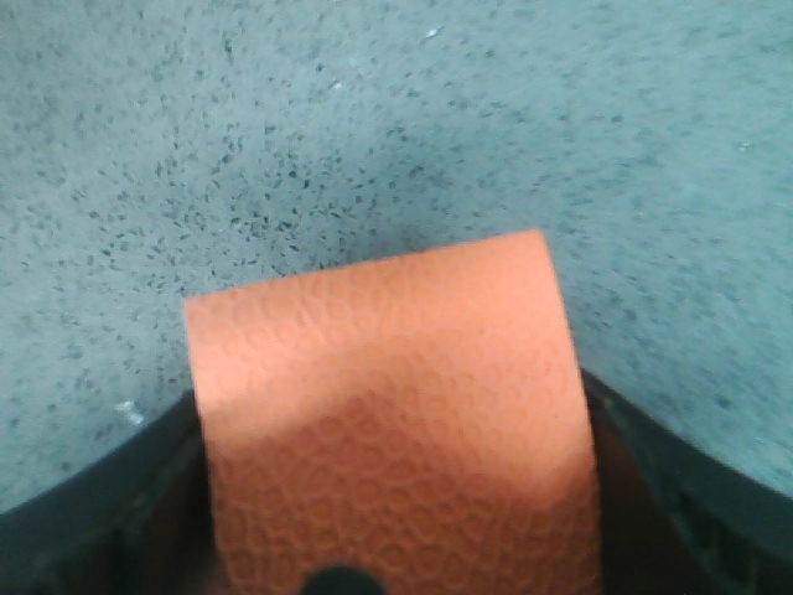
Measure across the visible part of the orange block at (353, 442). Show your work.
Physical size ≈ 5.8 cm
Edges: (209, 463), (586, 409)
Apparent size = √((586 − 209)² + (463 − 409)²) = 381 px
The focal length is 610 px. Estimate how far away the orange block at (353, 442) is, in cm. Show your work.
Distance = focal length × physical size / apparent size = 610 × 5.8 / 381 = 9.3 cm
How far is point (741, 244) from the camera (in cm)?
18.7
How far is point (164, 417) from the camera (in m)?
0.097
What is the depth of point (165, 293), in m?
0.176
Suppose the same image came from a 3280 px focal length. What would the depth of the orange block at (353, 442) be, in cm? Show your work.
Distance = focal length × physical size / apparent size = 3280 × 5.8 / 381 = 49.9 cm
